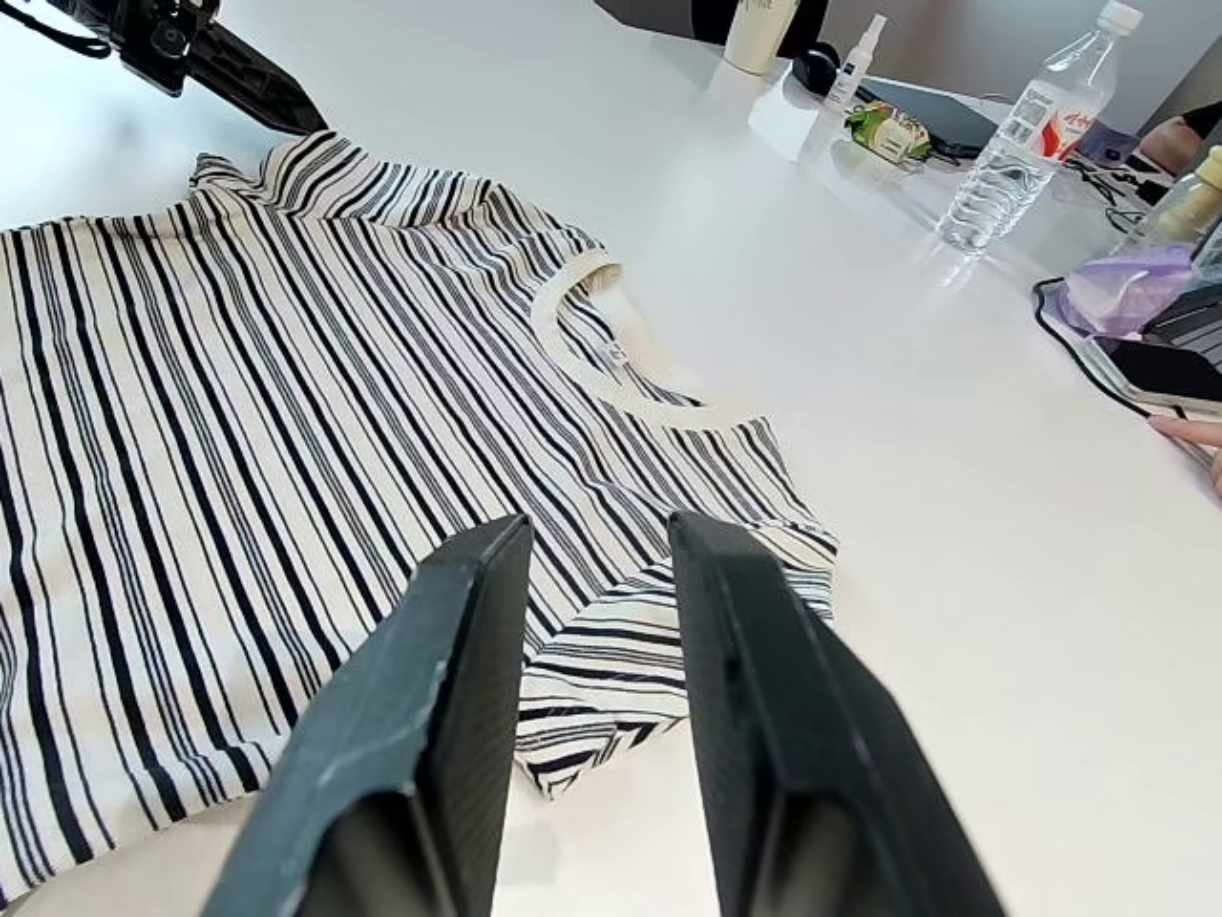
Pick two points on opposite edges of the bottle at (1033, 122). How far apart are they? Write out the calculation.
True size ≈ 6.3 cm
Edge pixels: (1012, 107), (1068, 147)
Size in pixels = √((1068 - 1012)² + (147 - 107)²) = 69 px
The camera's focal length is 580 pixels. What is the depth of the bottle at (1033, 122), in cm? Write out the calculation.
Distance = focal length · true size / size in pixels = 580 · 6.3 / 69 = 53.0 cm
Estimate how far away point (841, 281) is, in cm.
47.1
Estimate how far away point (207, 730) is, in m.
0.170
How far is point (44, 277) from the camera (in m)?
0.253
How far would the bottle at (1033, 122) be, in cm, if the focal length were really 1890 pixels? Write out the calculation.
Distance = focal length · true size / size in pixels = 1890 · 6.3 / 69 = 172.6 cm
